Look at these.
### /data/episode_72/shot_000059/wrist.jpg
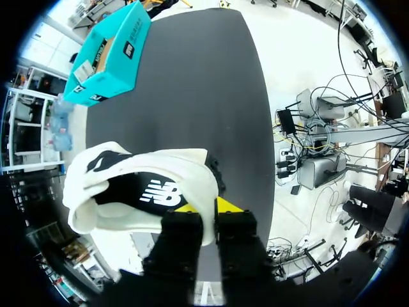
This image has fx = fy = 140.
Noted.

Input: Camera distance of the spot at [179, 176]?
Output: 10.8 cm
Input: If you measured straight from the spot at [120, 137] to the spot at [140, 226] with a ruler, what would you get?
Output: 37.2 cm
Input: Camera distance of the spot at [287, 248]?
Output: 108.1 cm
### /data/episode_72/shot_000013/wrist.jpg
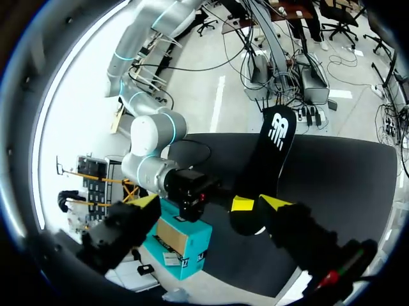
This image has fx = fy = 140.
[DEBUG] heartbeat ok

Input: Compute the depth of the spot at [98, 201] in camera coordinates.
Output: 192.0 cm
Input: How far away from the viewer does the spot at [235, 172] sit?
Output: 51.8 cm
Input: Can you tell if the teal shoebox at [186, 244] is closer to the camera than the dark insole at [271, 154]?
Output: nope
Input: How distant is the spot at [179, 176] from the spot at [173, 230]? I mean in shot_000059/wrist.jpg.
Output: 4.6 cm
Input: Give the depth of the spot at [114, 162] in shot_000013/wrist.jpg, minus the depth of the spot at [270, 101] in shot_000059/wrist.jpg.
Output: 144.4 cm
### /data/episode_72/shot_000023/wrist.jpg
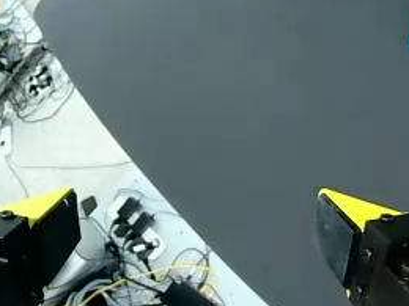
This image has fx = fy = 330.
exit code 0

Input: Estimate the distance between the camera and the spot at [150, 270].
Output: 119.3 cm
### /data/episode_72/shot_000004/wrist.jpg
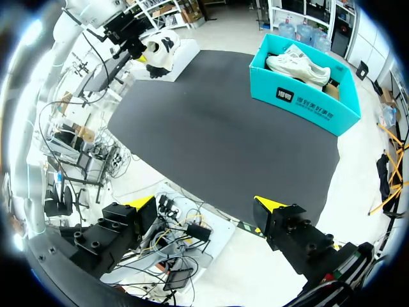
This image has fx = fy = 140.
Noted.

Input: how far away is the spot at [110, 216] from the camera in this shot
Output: 6.9 cm
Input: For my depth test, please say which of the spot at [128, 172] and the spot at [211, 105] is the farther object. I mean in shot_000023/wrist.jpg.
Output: the spot at [128, 172]
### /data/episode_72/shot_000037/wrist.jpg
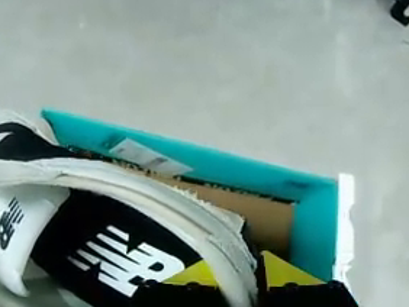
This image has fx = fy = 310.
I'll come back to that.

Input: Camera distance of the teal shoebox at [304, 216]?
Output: 46.3 cm
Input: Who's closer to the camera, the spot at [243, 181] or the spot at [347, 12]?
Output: the spot at [243, 181]
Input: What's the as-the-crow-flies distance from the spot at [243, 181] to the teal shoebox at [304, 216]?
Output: 11.7 cm
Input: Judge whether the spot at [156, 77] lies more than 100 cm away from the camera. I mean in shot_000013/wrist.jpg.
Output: yep
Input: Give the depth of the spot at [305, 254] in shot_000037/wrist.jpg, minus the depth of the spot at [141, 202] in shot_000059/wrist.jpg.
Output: 29.5 cm
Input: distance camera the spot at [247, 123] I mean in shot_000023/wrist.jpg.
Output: 48.9 cm
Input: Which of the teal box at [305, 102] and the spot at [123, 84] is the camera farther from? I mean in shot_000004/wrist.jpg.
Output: the spot at [123, 84]
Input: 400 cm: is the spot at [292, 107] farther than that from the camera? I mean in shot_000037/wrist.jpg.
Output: nope
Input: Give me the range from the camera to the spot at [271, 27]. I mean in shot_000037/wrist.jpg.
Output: 171.8 cm
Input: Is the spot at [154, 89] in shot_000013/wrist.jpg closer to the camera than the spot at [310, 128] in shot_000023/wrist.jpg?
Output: nope
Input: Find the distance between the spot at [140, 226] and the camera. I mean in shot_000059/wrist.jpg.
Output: 10.7 cm
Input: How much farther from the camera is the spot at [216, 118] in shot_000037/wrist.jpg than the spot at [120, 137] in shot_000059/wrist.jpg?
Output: 106.6 cm
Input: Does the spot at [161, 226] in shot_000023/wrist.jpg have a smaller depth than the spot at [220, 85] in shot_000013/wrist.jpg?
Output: yep
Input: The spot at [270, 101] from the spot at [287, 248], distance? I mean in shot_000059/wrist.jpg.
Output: 162.7 cm
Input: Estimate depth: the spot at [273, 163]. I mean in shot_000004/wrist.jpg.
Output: 38.9 cm
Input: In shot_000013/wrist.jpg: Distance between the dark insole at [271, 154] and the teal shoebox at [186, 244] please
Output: 42.2 cm
